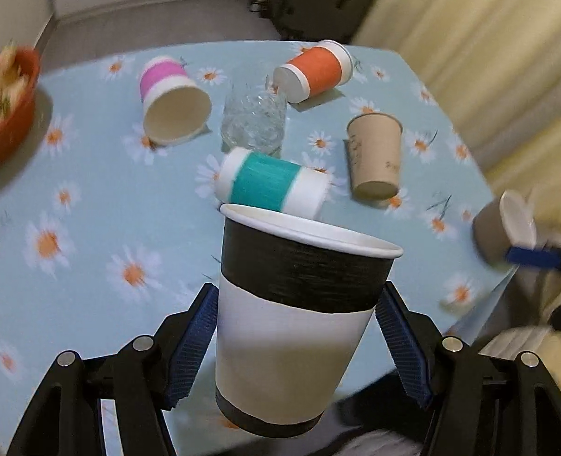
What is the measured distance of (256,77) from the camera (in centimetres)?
28.9

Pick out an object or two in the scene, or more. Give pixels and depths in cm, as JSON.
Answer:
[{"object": "black-and-white paper cup", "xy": [299, 323], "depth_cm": 8.5}]

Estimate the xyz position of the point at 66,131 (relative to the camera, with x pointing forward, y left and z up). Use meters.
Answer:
(0.260, 0.264, 0.112)

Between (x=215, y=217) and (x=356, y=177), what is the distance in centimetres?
15.6

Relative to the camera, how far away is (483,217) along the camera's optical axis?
334 mm

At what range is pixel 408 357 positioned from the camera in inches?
3.05

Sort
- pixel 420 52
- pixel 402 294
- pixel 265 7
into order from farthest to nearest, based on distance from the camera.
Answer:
1. pixel 265 7
2. pixel 420 52
3. pixel 402 294

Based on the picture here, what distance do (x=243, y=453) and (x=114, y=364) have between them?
674 millimetres

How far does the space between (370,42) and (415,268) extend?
1.19m

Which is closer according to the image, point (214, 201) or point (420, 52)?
point (214, 201)

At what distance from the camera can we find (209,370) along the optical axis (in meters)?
0.22

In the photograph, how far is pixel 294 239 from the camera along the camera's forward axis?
7.9cm

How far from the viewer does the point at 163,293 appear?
0.776ft

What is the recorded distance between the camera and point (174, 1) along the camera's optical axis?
106.5 cm

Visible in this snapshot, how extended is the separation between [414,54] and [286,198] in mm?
1104

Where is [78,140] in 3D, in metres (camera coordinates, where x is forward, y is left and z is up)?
(0.262, 0.238, 0.098)

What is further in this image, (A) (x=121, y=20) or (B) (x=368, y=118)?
(A) (x=121, y=20)

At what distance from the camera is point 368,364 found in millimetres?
256
